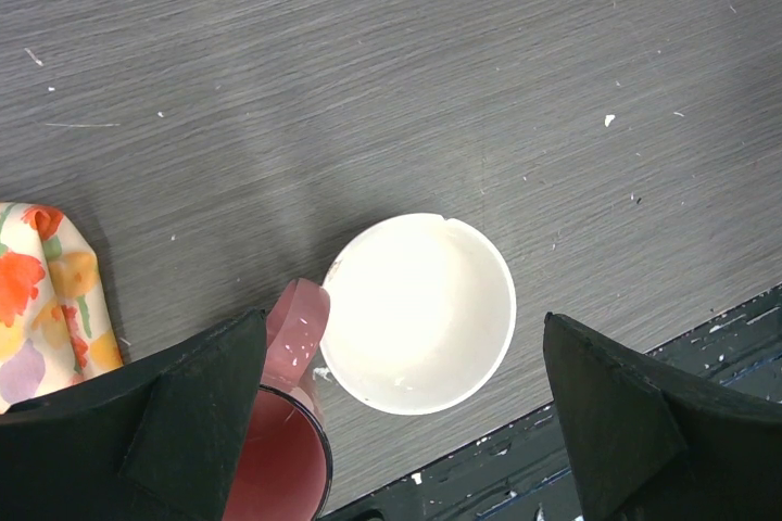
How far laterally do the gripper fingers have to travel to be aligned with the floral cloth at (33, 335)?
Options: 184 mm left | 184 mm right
184 mm left
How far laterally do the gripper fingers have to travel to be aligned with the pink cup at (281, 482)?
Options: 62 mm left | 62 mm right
62 mm left
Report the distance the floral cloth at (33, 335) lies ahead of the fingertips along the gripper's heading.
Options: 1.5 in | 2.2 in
1.5 in
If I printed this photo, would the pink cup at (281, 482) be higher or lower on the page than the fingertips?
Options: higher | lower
lower
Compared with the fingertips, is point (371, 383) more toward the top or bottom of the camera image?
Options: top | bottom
bottom
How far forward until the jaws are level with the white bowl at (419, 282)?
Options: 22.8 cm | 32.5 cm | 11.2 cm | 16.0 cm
11.2 cm
